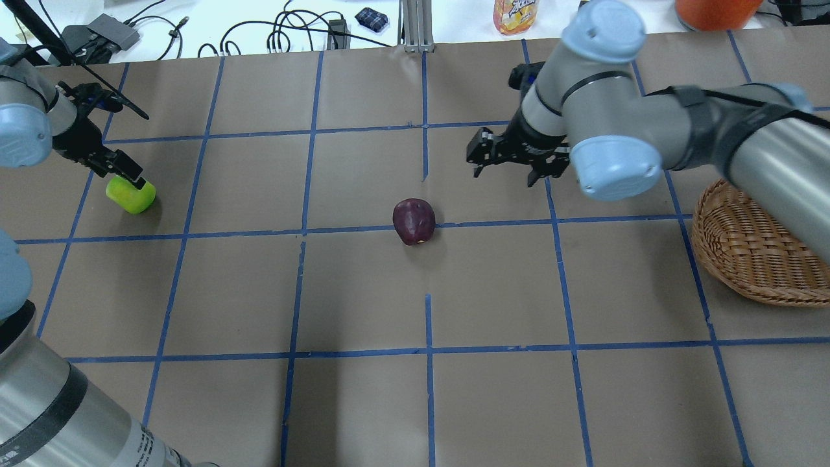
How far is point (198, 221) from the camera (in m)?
0.913
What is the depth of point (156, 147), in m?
0.999
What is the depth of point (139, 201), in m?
0.886
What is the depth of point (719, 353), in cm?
75.8
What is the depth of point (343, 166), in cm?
95.1
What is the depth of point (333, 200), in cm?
92.1
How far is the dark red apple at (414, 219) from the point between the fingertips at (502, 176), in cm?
17.8
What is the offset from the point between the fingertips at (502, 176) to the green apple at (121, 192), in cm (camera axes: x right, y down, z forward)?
-70.6, 1.5, 12.4
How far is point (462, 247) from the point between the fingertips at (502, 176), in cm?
17.9
